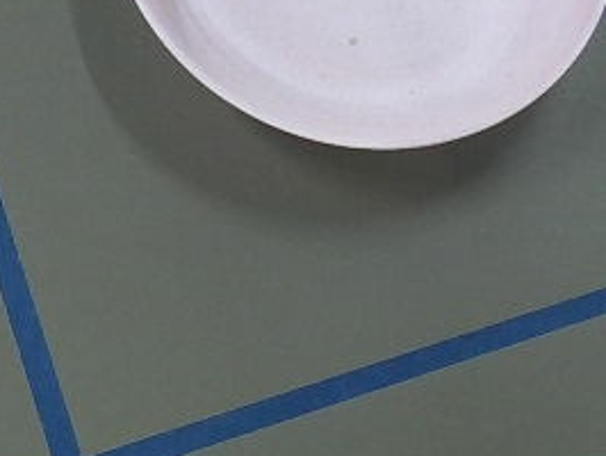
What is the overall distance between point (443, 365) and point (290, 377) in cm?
6.0

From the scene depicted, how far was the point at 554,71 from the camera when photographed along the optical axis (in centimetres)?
41.7

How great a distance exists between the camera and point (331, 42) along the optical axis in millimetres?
434

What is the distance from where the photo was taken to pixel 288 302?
0.407m

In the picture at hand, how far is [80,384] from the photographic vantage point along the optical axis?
1.283ft

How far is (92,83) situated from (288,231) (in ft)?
0.312

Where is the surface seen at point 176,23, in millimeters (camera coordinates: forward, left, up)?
(415, 48, 77)

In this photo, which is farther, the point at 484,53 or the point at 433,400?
the point at 484,53

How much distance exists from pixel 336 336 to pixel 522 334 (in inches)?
2.94

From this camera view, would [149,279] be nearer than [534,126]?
Yes

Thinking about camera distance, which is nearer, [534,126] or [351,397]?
[351,397]

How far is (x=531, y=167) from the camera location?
0.432 metres

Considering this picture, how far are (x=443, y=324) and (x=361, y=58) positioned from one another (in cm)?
11.2

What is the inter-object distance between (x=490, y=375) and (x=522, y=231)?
6.0 centimetres

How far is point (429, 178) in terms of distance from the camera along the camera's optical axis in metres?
0.427

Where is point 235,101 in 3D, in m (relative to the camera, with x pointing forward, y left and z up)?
(0.401, 0.025, 0.046)

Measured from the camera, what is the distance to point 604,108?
1.453 ft

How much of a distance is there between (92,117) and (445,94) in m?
0.139

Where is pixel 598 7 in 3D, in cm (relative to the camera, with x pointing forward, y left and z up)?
(42.4, -11.7, 8.6)

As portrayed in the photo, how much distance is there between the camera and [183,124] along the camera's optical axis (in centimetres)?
42.2

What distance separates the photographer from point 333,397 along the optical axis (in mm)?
399
